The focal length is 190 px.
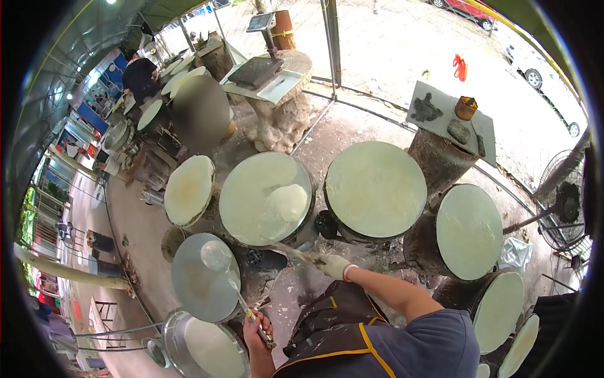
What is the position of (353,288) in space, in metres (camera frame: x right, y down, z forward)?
(0.182, 0.356, 0.632)

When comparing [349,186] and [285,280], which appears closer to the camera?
[349,186]

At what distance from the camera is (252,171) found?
79.6 cm

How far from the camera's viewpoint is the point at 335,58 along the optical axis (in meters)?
1.82

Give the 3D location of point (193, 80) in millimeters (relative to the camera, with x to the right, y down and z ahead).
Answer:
(-1058, -1071, 1401)

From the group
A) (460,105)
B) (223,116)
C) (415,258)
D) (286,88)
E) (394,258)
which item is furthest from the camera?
(223,116)

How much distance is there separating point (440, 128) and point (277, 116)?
1.24 metres

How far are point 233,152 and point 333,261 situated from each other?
1.79 m

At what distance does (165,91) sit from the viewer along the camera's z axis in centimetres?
156.6

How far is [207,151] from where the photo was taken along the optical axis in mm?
2099

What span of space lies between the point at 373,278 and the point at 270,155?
0.63 meters

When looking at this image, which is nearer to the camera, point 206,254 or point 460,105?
point 206,254

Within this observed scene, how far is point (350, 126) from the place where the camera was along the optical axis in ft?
6.05

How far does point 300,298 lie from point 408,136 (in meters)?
1.80

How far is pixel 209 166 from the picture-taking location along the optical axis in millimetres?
866

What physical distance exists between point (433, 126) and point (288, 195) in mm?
678

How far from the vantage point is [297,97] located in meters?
1.48

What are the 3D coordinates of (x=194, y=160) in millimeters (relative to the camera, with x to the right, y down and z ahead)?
(-583, -170, 910)

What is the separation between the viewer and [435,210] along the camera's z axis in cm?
64.1

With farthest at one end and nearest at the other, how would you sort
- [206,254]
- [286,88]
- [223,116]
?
[223,116] → [286,88] → [206,254]

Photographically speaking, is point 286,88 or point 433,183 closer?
point 433,183

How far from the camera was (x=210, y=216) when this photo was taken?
100.5 centimetres

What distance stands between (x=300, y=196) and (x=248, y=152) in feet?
4.79
